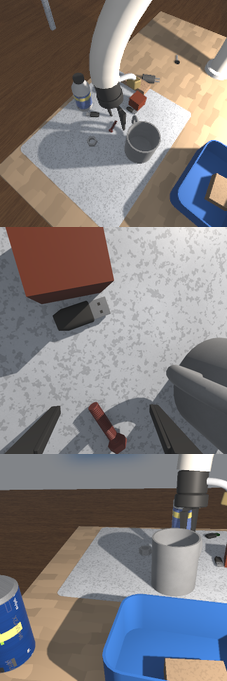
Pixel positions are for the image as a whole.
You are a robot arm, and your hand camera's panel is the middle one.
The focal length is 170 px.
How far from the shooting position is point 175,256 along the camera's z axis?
127mm

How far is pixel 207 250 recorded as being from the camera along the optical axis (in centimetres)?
13.3

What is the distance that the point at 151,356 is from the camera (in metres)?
0.133

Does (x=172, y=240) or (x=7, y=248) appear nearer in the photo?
(x=7, y=248)

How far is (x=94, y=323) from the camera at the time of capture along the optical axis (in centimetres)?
11.9

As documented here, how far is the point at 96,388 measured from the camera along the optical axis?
0.125 metres

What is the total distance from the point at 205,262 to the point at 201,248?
0.011 meters

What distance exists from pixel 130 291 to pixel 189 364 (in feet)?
0.233

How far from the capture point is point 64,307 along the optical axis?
0.371 feet

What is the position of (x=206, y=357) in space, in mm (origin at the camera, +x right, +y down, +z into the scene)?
(66, 13, 121)

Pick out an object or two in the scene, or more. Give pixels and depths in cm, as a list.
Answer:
- cube (61, 261): 7.3 cm
- bolt (108, 429): 12.1 cm
- USB stick (81, 314): 10.9 cm

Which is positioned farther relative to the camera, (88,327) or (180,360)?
(180,360)

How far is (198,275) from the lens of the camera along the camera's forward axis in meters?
0.134

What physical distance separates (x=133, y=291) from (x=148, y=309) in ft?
0.059

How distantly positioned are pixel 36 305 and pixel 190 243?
4.73 inches

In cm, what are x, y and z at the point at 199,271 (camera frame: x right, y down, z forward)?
(6.7, -5.4, 13.4)

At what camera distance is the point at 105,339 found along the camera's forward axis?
122 mm
